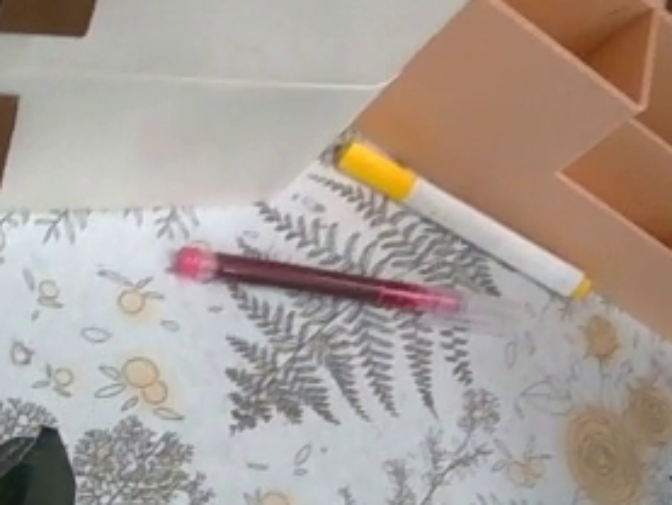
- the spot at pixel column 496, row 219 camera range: 43.6 centimeters
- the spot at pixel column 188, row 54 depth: 27.8 centimeters
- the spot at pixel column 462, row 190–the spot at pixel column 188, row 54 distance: 17.9 centimeters
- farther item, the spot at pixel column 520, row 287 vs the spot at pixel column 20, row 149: The spot at pixel column 520, row 287
